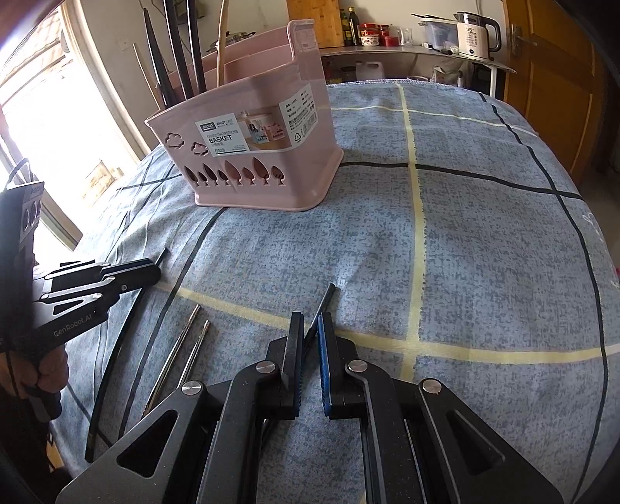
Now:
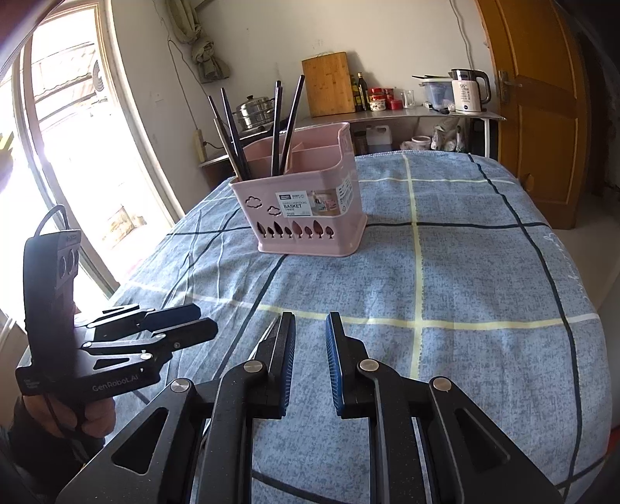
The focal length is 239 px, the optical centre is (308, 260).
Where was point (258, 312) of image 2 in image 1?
[177, 300]
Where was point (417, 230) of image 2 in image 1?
[416, 176]
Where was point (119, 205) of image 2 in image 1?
[98, 160]
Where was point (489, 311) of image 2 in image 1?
[524, 333]
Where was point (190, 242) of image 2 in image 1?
[132, 197]
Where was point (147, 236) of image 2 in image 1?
hidden
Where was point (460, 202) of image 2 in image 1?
[476, 145]
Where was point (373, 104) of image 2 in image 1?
[364, 38]
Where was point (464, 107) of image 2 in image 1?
[469, 51]
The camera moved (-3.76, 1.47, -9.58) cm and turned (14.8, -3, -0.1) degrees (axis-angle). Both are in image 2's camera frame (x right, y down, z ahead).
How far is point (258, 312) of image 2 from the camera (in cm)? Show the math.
In image 1: (177, 300)
Lens distortion: too large to triangulate
Estimated depth ≈ 24.7 cm
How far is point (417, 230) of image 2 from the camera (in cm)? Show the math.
In image 1: (416, 176)
Lens distortion: too large to triangulate
Estimated depth ≈ 27.9 cm
